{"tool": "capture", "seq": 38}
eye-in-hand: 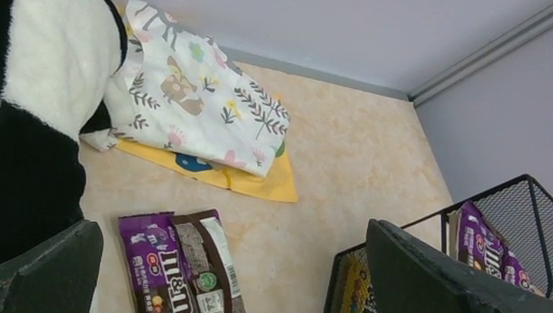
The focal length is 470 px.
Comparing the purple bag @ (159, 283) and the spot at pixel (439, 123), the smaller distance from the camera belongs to the purple bag @ (159, 283).
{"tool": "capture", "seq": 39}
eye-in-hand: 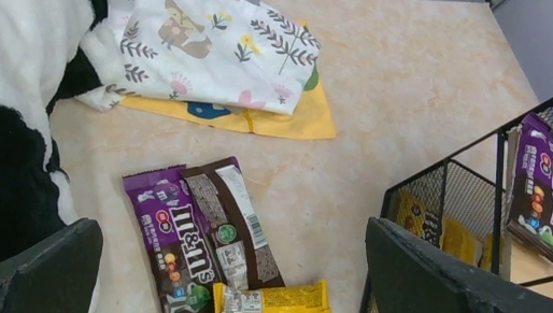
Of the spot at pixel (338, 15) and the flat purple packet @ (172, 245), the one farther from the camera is the spot at pixel (338, 15).
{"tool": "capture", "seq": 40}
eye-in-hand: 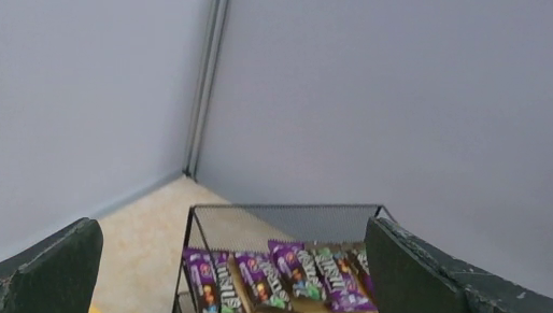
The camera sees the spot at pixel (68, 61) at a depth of 0.721 m.
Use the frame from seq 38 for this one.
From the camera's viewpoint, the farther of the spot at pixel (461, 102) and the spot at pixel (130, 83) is the spot at pixel (461, 102).
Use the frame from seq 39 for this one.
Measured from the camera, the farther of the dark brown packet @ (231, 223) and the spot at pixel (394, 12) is the spot at pixel (394, 12).
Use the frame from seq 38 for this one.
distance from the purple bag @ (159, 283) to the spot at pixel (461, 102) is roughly 0.767 m
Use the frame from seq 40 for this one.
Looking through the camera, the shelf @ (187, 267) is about 0.583 m away.
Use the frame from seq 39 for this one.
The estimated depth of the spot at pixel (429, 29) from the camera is 0.730 m.
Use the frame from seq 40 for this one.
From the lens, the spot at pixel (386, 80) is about 0.869 m away.
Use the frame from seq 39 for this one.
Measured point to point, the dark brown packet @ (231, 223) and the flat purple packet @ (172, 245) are 0.059 m apart.
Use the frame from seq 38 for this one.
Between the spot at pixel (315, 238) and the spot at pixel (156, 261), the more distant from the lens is the spot at pixel (315, 238).
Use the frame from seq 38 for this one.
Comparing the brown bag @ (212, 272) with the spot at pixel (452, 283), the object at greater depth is the brown bag @ (212, 272).
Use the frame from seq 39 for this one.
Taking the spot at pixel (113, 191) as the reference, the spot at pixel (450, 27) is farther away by 0.351 m.
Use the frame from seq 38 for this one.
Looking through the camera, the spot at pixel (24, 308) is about 0.087 m away.
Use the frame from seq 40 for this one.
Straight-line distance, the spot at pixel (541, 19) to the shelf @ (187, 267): 0.629 m.
